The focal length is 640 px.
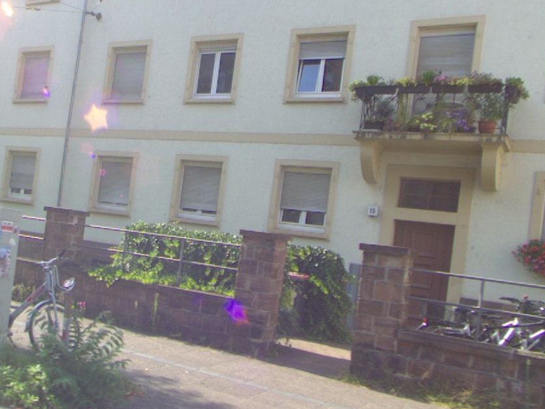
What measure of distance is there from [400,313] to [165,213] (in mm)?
9478

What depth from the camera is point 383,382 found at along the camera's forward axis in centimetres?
791

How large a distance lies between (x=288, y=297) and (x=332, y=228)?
5522mm

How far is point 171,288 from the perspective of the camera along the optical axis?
9220mm

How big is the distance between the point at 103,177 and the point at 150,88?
2715 millimetres

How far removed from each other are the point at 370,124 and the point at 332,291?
3882mm

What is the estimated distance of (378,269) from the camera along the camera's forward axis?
8.19 metres

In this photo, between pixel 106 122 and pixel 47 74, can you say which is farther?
pixel 47 74

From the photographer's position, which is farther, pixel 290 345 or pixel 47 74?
pixel 47 74

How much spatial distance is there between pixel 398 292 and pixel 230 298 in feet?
7.37

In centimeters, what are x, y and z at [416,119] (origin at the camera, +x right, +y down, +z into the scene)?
(274, -161, 1354)

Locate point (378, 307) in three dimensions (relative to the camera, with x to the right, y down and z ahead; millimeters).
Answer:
(1235, 1198, 8131)

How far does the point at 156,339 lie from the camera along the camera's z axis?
8.85 m

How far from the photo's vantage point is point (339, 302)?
11535 millimetres

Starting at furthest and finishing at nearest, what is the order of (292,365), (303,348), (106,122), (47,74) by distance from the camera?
(47,74)
(106,122)
(303,348)
(292,365)

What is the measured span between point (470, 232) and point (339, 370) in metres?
6.10

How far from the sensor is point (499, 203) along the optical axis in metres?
13.6

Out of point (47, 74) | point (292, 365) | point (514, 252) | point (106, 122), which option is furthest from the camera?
point (47, 74)

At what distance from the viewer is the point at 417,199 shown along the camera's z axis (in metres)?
16.6

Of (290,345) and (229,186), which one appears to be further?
(229,186)

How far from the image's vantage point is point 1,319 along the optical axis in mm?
6032

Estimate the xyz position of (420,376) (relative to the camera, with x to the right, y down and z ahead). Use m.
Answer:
(1.65, 1.90, 7.80)

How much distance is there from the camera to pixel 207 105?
16315 mm
